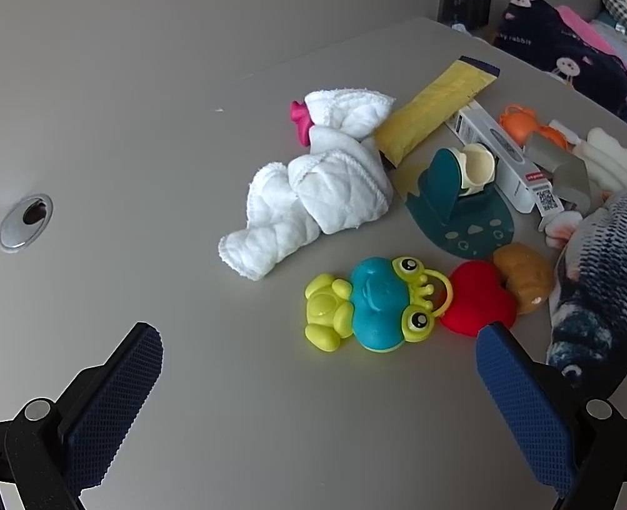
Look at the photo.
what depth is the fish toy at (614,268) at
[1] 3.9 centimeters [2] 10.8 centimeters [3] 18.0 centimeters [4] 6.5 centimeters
3
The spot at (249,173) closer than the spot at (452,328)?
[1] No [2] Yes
1
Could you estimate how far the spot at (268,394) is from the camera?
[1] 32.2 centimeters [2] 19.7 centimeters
2
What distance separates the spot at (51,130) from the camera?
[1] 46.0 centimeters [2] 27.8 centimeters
2
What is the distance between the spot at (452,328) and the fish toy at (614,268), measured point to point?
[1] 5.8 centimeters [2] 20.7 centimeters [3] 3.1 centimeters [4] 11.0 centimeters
4
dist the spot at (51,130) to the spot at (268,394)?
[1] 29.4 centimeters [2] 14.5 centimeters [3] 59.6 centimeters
1
